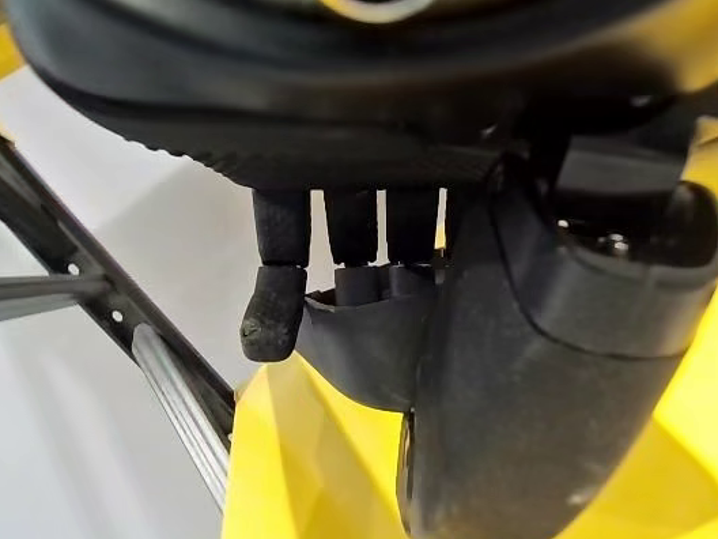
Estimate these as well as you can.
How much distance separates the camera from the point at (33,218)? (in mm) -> 480 mm
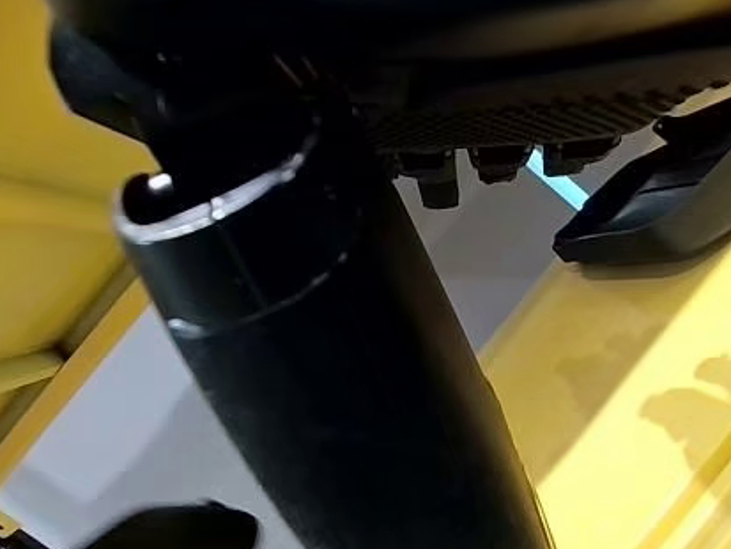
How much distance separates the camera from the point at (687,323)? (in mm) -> 272 mm
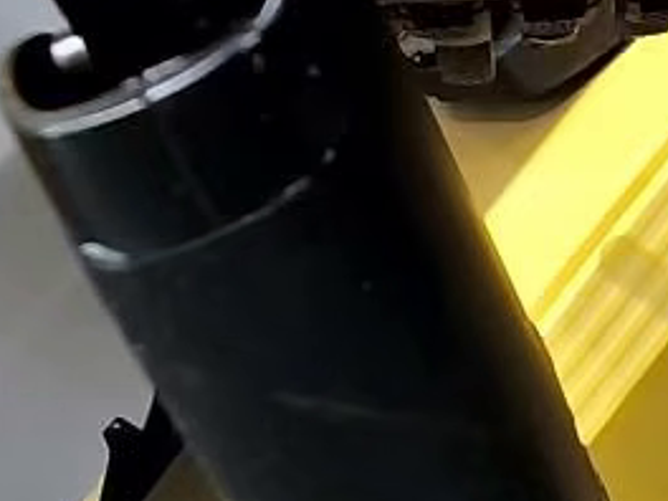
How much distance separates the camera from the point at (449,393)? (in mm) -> 64 mm
